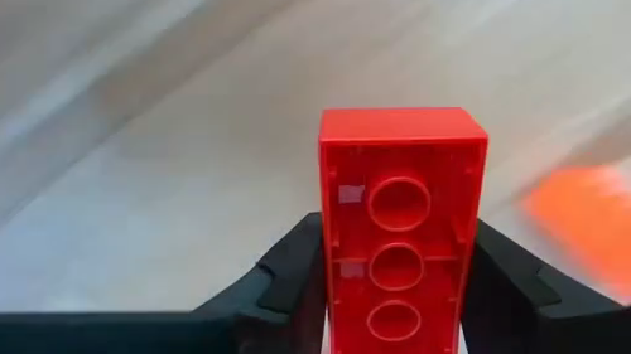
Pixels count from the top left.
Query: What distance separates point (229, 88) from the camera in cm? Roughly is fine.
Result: about 12 centimetres
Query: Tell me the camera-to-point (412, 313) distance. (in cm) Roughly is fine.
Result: about 9 centimetres
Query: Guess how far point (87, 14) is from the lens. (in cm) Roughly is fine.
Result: about 10 centimetres
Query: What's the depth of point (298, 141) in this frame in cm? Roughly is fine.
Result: about 13 centimetres
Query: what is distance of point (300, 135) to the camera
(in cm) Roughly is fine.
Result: about 13 centimetres
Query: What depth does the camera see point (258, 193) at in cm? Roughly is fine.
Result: about 13 centimetres
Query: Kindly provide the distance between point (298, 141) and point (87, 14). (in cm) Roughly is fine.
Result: about 6 centimetres
